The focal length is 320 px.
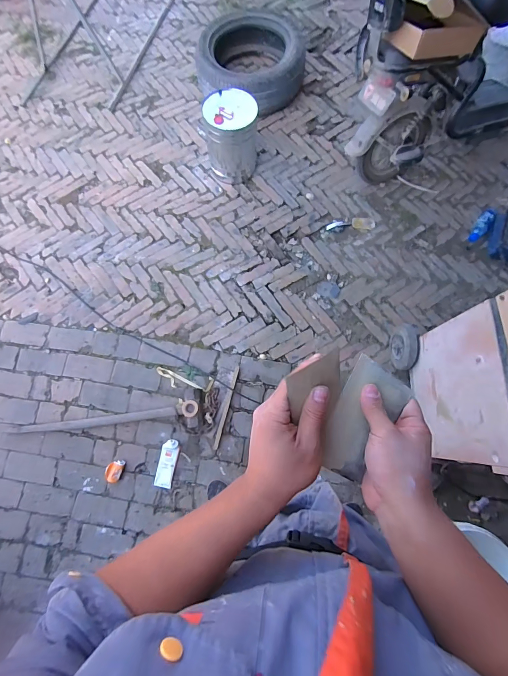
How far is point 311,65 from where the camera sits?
1827mm

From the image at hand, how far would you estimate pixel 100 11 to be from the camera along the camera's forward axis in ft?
6.301

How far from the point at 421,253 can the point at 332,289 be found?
0.490 m

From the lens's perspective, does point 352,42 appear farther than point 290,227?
Yes

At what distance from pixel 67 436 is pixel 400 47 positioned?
1.946 meters

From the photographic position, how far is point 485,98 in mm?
1417

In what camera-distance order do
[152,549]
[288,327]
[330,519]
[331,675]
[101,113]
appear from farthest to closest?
[101,113], [288,327], [330,519], [152,549], [331,675]

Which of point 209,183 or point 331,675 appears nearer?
point 331,675

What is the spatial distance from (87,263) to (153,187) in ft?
1.705

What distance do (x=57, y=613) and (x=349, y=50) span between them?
8.217 ft

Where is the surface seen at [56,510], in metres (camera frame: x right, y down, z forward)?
(-0.800, 0.701, 1.309)

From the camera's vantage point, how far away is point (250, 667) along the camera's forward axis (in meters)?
0.191

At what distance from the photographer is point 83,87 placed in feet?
5.954

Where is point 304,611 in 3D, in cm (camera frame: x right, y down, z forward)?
(3.7, 20.1, 23.7)

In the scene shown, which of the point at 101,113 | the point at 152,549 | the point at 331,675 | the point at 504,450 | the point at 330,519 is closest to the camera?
the point at 331,675

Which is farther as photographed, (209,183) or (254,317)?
(209,183)

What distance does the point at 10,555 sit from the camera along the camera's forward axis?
125.7cm

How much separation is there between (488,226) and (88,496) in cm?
218.1

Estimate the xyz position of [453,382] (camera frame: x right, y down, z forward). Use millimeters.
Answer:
(654, 148, 1061)

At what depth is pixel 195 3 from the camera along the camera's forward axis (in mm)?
1948

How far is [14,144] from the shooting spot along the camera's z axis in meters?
1.747

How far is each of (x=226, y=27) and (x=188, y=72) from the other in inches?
12.04

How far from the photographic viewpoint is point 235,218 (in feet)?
5.334
